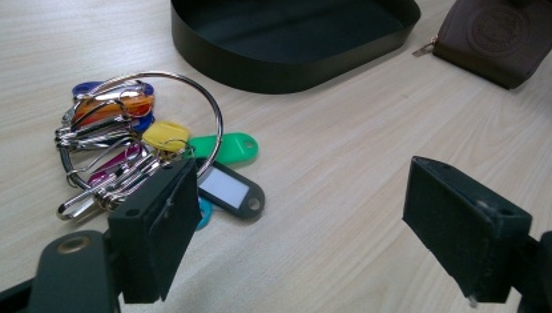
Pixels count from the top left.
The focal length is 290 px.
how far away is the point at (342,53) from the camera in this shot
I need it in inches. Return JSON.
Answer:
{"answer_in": 9.3}
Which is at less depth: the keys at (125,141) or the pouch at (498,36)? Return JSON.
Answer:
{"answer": "keys"}
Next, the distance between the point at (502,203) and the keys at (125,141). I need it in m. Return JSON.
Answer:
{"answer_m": 0.168}
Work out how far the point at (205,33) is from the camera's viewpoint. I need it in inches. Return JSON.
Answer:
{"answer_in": 10.0}
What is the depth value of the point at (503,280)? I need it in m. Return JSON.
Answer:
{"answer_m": 0.065}
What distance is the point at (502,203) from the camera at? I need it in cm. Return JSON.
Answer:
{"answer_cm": 6.8}
